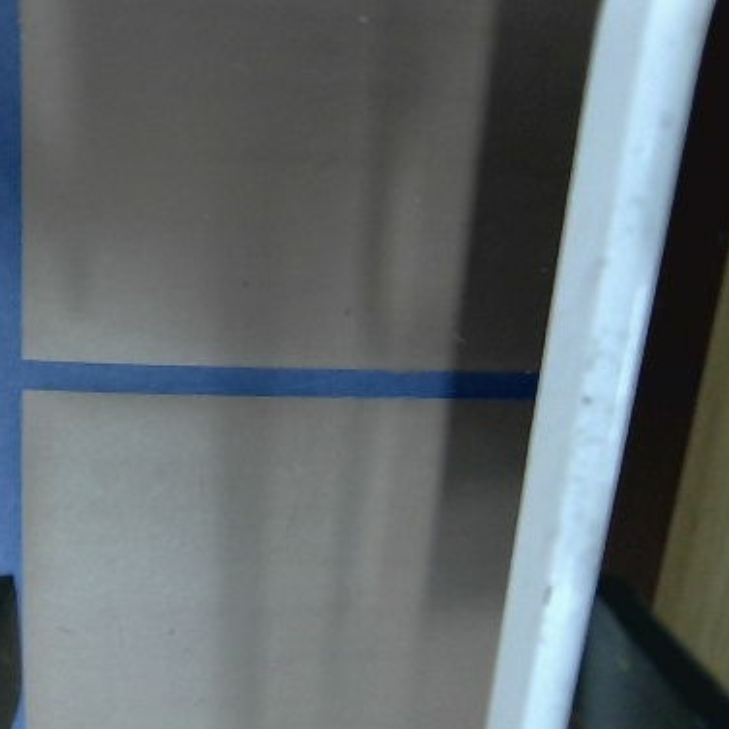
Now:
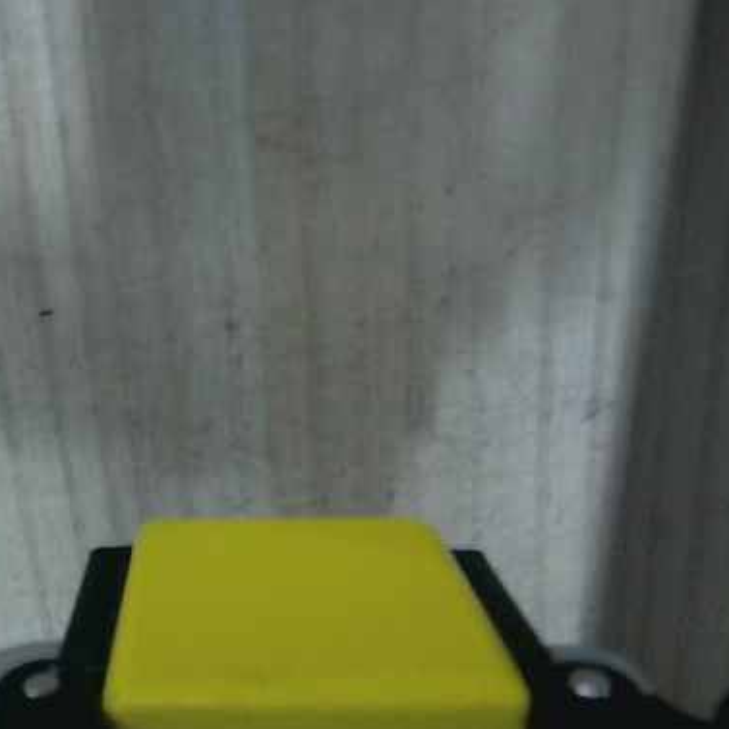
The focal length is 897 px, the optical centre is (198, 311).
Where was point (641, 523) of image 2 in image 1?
out of view
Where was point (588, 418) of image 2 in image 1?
out of view
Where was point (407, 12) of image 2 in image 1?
out of view
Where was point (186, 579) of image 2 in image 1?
out of view
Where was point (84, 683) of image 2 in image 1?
on the gripper
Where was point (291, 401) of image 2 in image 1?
out of view
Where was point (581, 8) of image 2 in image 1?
out of view
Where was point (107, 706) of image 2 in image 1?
on the gripper
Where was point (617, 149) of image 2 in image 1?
out of view
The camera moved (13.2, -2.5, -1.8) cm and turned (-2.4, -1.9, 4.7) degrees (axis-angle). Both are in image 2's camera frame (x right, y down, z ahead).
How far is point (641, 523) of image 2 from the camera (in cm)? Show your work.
Match in image 1: out of view, so can't triangulate
Depth by eye ~ 18.9 cm
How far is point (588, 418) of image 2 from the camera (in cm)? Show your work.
Match in image 1: out of view, so can't triangulate
Depth by eye ~ 18.0 cm
